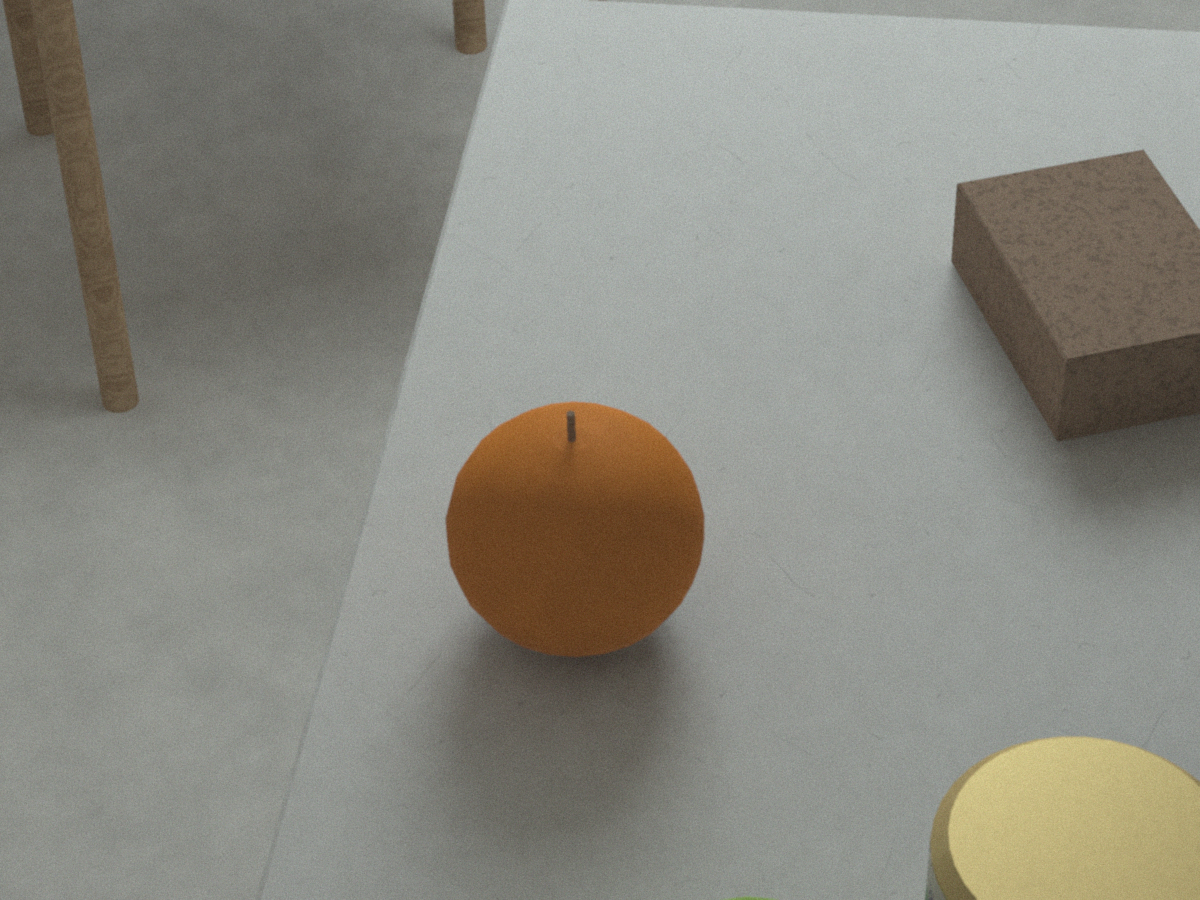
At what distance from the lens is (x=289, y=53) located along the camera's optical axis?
256.6 centimetres

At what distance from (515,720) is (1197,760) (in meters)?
0.202

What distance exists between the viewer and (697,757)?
0.858 m

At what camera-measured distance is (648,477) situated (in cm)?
85.3

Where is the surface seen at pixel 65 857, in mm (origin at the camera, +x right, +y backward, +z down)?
(-345, -1878, 263)

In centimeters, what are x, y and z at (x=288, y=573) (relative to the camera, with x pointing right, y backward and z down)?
(-22.2, -207.1, 8.8)

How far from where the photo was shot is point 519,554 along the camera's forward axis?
2.774 feet

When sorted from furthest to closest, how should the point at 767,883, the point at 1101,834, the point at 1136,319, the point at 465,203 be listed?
1. the point at 465,203
2. the point at 1136,319
3. the point at 767,883
4. the point at 1101,834

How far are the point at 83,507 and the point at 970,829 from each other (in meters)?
1.511

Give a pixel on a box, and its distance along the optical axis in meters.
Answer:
(1087, 289), 0.962 meters

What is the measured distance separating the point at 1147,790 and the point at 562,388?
0.336 m

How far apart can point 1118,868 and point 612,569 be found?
0.211m

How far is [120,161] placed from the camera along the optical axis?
245.0cm

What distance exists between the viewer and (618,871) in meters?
0.826

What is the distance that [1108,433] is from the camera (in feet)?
3.156

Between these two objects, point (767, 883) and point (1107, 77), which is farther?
point (1107, 77)

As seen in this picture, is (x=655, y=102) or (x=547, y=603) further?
(x=655, y=102)

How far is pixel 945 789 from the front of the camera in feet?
2.778
